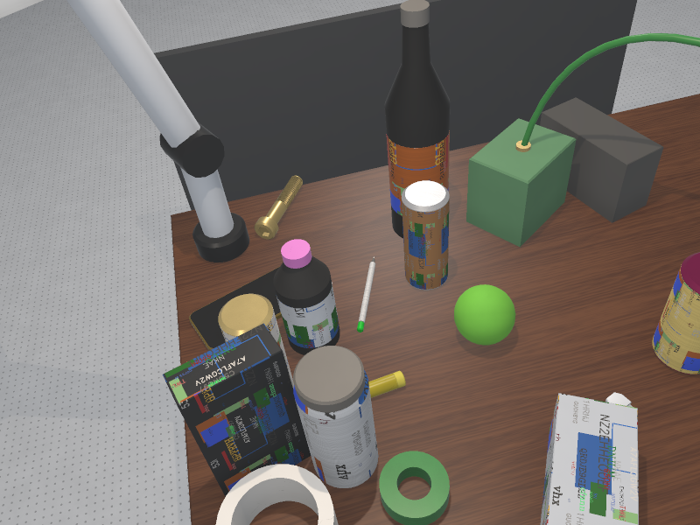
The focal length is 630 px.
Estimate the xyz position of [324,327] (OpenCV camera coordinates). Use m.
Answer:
(-0.028, 0.072, 0.694)

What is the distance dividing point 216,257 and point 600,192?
0.511 metres

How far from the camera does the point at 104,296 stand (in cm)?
183.1

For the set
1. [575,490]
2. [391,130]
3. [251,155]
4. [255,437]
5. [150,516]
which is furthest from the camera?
[150,516]

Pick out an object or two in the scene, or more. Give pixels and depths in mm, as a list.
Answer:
- can (425,234): 705 mm
- box (241,406): 526 mm
- pen (366,296): 768 mm

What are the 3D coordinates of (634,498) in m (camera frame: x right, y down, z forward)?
(0.228, 0.189, 0.505)

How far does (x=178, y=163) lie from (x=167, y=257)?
1240 mm

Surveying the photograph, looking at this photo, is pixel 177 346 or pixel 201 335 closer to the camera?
pixel 201 335

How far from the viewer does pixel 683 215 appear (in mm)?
825

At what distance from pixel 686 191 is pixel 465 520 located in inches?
22.11

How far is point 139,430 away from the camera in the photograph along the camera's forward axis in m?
1.499

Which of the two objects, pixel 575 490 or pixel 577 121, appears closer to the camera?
pixel 575 490

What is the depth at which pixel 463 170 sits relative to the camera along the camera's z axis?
0.937m

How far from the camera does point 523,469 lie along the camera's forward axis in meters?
0.602

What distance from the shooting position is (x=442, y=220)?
699mm

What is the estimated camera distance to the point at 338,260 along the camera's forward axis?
82.8 centimetres

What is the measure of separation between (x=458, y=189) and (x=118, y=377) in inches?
43.64

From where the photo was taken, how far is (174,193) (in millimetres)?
2148
